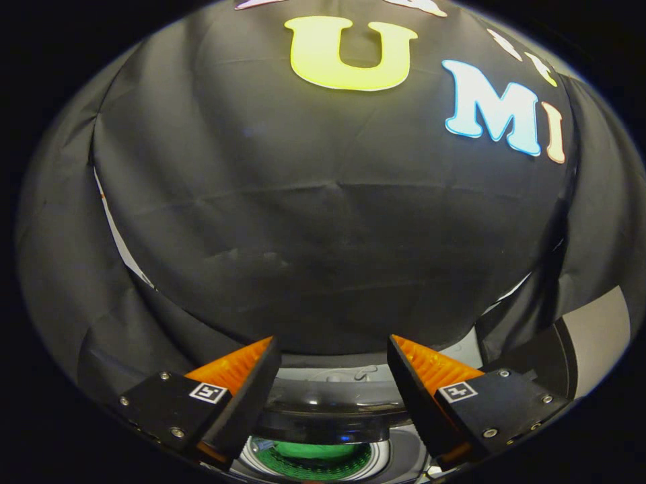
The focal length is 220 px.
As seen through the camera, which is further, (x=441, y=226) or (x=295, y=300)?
(x=295, y=300)

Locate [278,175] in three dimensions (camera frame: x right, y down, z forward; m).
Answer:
(-0.101, -0.172, 0.473)

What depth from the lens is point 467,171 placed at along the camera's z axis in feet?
1.57

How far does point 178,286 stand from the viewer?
0.51 meters

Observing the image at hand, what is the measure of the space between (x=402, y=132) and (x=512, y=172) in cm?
38.4

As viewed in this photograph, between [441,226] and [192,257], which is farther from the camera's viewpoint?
[441,226]

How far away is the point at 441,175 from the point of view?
0.50 m

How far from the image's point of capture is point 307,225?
0.55 metres

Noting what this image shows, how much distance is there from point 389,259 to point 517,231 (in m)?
0.52

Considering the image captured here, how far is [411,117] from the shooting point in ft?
1.39

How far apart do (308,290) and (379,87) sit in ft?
2.17

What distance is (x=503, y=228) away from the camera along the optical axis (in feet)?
1.83

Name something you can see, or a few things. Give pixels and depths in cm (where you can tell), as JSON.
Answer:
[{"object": "washing machine lid", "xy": [333, 403]}, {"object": "flat panel", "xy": [599, 329]}, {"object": "cloth wall", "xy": [333, 235], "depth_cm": 57.4}, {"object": "drum", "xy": [313, 457]}]

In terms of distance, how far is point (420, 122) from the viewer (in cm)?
42.8

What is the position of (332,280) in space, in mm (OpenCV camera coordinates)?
(28, 131, 641)

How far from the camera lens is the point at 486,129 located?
39.9 centimetres

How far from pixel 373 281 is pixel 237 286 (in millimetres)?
407

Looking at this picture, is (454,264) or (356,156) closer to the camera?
(356,156)
